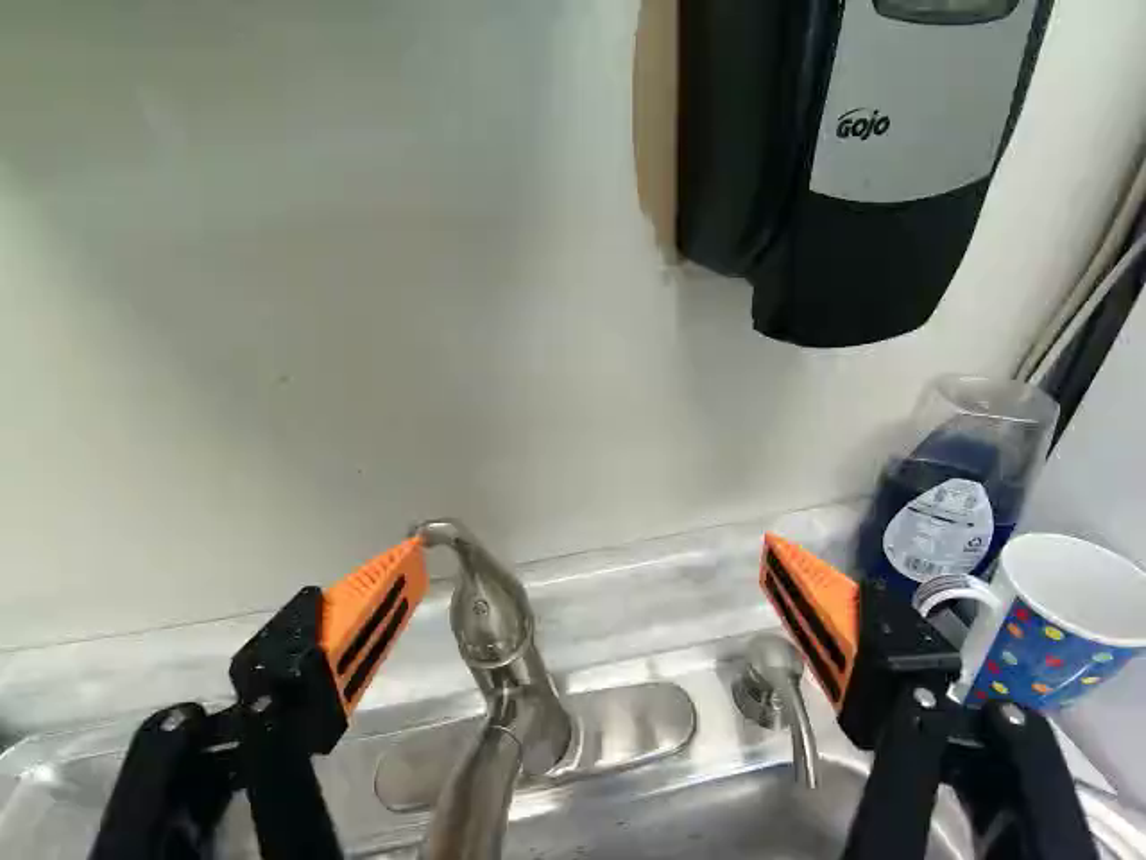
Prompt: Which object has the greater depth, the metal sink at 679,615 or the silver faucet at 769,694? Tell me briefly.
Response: The metal sink lies farther out.

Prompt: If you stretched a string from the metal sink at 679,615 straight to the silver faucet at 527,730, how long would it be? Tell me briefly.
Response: I get 19.8 centimetres.

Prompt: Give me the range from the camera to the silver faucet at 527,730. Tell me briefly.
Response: I'd say 26.6 centimetres.

